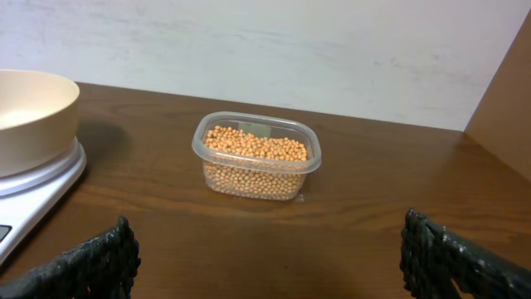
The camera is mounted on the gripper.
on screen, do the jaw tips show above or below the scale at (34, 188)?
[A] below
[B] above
A
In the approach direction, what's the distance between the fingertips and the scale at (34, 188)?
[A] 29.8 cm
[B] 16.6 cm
B
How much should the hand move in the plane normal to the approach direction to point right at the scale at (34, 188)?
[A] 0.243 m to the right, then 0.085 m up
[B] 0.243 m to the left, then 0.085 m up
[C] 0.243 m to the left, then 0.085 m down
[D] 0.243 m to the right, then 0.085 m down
C
